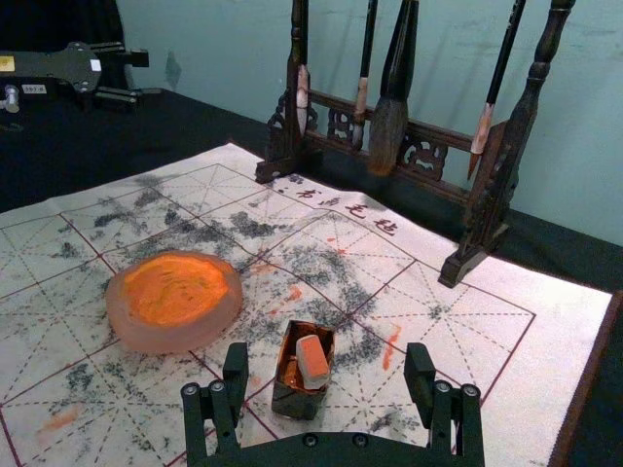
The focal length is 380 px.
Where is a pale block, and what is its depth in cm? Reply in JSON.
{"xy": [318, 372], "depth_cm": 17.2}
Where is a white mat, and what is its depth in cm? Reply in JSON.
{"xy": [566, 291], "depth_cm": 30.1}
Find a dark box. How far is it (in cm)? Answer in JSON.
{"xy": [296, 401], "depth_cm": 19.6}
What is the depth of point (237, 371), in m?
0.146
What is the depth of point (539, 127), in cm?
38.0
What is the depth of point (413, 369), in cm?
15.2
